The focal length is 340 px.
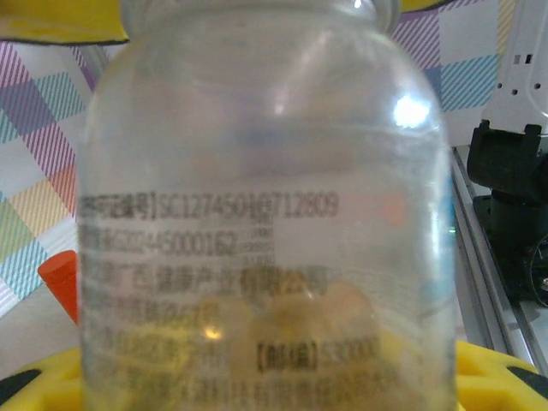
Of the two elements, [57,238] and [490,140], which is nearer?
[490,140]

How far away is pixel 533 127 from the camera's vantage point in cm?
31.2

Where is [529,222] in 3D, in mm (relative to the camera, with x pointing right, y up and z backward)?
(288, -17, -368)

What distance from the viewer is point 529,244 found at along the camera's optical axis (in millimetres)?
380

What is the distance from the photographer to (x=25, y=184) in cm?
63.8

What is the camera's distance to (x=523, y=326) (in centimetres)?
31.8

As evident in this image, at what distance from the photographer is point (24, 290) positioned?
24.31 inches

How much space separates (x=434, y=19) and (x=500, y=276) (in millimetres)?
452

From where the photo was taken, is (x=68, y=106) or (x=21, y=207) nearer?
(x=21, y=207)

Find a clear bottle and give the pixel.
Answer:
[265,214]

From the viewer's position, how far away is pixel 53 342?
0.481m

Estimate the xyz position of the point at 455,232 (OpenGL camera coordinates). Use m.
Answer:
(0.266, -0.037, -0.475)

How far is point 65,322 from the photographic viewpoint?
1.691 ft

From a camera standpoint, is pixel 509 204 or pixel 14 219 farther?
pixel 14 219

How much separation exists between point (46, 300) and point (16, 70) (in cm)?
44.5

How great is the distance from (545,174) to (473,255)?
0.139m

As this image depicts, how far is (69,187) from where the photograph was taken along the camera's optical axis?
724 millimetres

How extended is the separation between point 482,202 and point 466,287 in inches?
6.16
